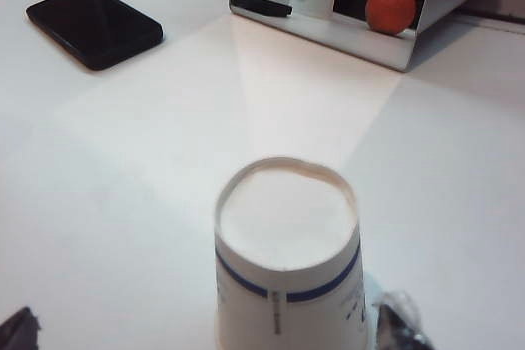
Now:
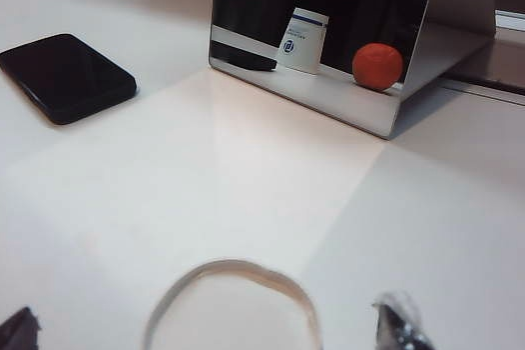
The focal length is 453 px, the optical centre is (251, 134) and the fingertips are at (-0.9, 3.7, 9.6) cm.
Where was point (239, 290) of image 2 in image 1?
[287, 180]
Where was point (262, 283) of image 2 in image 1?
[306, 175]
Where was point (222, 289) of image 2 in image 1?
[272, 181]
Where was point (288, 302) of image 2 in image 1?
[329, 188]
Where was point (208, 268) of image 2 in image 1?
[258, 165]
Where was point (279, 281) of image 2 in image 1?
[320, 172]
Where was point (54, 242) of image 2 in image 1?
[106, 172]
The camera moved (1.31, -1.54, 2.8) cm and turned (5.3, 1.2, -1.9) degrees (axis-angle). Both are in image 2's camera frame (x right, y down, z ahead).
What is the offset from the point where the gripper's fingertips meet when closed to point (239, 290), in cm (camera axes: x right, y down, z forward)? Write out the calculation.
Same point in image 1: (287, 180)
Lens distortion: small
Without the rotation = (287, 180) rotated by (-5.3, -1.2, 1.9) degrees = (276, 224)
Parallax in y = 224 - 290 = -66 px
Pixels from centre = 224 - 134 = 90 px
Depth = (focal length × move down - pixels from centre × move ahead) / parallax = (453 × (-1.54) - 90 × 2.8) / (-66) = (-697.62 - 252) / (-66) = -949.62 / (-66) = 14.4 cm
Right of the camera = (x - centre x) × depth / focal length = (239 - 251) × 14.4 / 453 = -0.4 cm
Down from the camera = (y - centre y) × depth / focal length = (290 - 134) × 14.4 / 453 = 5.0 cm
From the fingertips = (right, down, depth) - fingertips = (-0.4, 5.0, 14.4) - (-0.9, 3.7, 9.6) = (0.5, 1.3, 4.8) cm
Between the fingers? no
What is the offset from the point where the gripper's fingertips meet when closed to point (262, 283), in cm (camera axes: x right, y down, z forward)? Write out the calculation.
Same point in image 1: (306, 175)
Lens distortion: small
Without the rotation = (306, 175) rotated by (-5.3, -1.2, 1.9) degrees = (295, 219)
Parallax in y = 219 - 283 = -64 px
Pixels from centre = 219 - 134 = 85 px
Depth = (focal length × move down - pixels from centre × move ahead) / parallax = (453 × (-1.54) - 85 × 2.8) / (-64) = (-697.62 - 238) / (-64) = -935.62 / (-64) = 14.6 cm
Right of the camera = (x - centre x) × depth / focal length = (262 - 251) × 14.6 / 453 = 0.4 cm
Down from the camera = (y - centre y) × depth / focal length = (283 - 134) × 14.6 / 453 = 4.8 cm
From the fingertips = (right, down, depth) - fingertips = (0.4, 4.8, 14.6) - (-0.9, 3.7, 9.6) = (1.3, 1.1, 5.0) cm
Between the fingers? no
